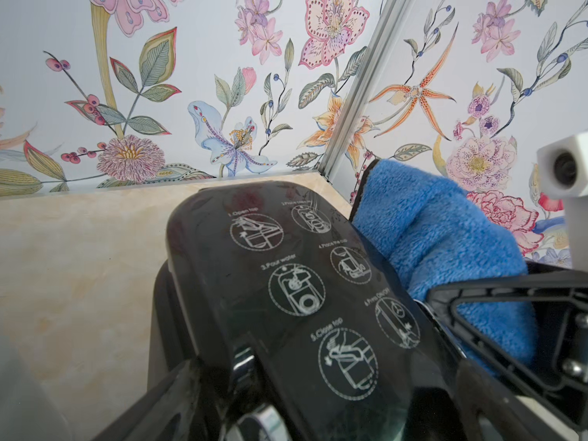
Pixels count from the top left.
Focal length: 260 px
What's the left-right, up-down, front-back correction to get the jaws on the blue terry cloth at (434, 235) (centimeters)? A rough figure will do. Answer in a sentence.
Reaching the blue terry cloth means the fingers travel 6 cm right, 2 cm up and 7 cm forward.
